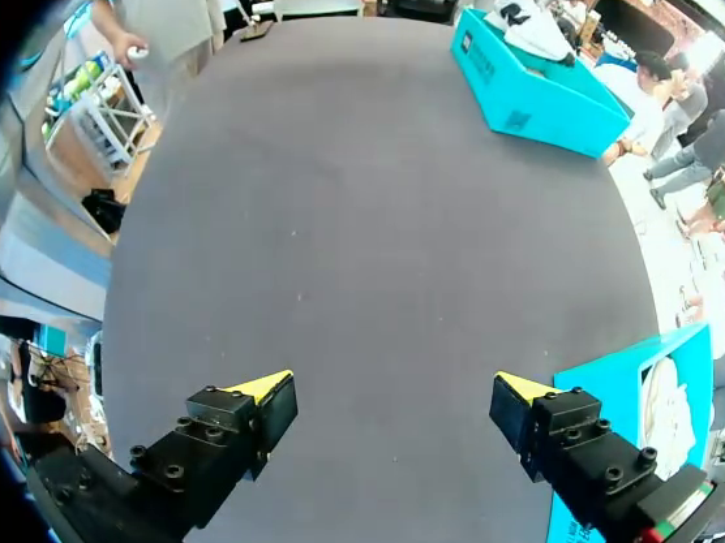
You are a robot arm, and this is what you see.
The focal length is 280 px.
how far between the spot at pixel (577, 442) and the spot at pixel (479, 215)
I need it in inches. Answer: about 13.2 inches
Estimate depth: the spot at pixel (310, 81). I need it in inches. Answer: about 17.2 inches
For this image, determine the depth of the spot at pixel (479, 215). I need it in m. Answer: about 0.341 metres
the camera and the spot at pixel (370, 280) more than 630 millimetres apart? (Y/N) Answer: N
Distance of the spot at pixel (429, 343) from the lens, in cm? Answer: about 28.6 centimetres
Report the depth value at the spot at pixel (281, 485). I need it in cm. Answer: about 22.8 centimetres
